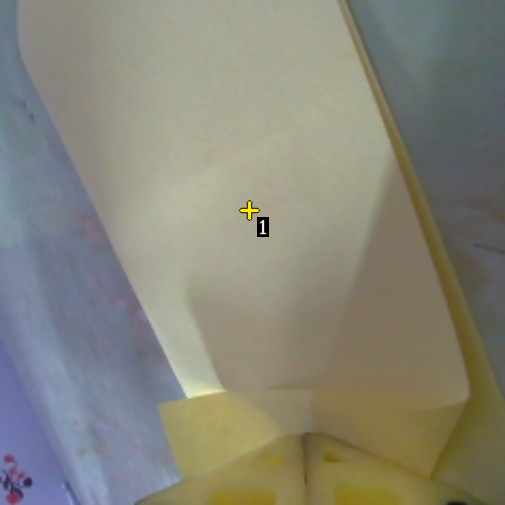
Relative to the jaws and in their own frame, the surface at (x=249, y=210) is 10 mm to the left, 49 mm up and 10 mm forward.
